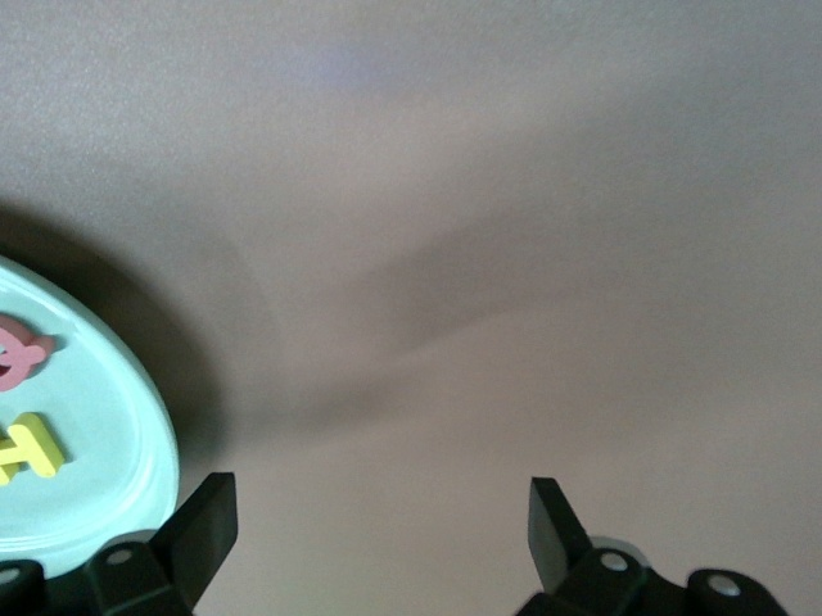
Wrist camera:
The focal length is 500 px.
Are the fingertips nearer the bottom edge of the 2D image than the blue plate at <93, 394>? yes
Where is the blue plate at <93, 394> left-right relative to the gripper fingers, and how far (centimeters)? 13.0 cm left
